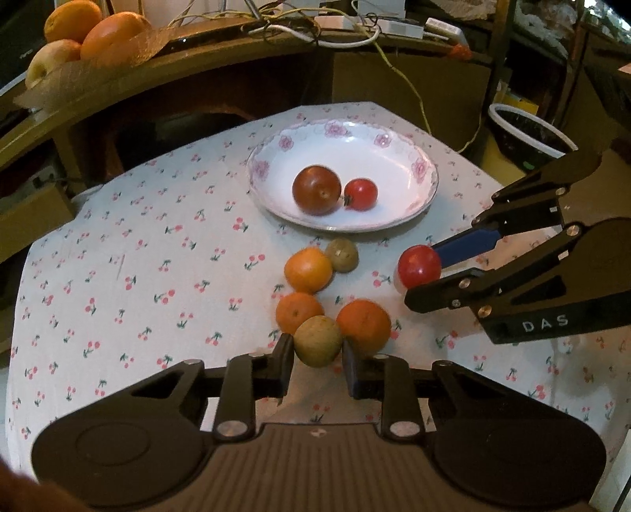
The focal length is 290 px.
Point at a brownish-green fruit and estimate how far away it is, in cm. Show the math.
Pixel: (342, 255)
Edges: (334, 239), (352, 270)
Size in the image = √((352 - 334)² + (270 - 239)²) = 36 px
Actual size ≈ 2.7 cm
Distance from the camera = focal length · actual size / size in the image = 290 · 2.7 / 36 = 21.8 cm
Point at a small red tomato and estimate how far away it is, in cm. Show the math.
Pixel: (360, 193)
Edges: (344, 195), (378, 195)
Size in the image = 378 - 344 = 34 px
Actual size ≈ 3.0 cm
Distance from the camera = focal length · actual size / size in the image = 290 · 3.0 / 34 = 25.6 cm
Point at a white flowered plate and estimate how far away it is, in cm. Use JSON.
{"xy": [378, 154], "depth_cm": 31.1}
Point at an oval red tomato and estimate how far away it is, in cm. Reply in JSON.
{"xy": [419, 267], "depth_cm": 17.6}
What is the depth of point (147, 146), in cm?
37.9
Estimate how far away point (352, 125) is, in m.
0.32
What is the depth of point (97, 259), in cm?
23.4
